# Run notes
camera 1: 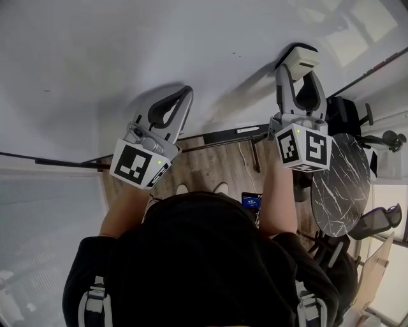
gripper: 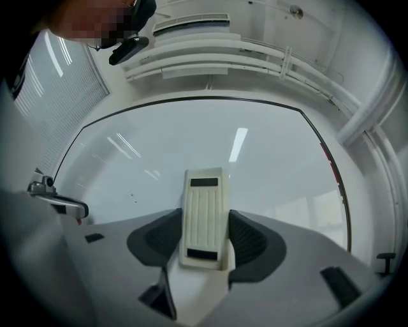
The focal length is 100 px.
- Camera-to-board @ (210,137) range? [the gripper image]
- 19.2 centimeters.
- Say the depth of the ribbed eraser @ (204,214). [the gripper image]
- 9.2 centimeters.
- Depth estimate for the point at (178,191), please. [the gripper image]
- 14.2 centimeters.
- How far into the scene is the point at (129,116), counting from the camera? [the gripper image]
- 27.7 centimeters.
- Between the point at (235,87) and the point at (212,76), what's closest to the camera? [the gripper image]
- The point at (235,87).
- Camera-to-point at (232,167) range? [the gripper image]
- 15.6 centimeters.
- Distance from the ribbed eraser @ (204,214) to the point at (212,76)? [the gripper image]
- 180.7 centimeters.
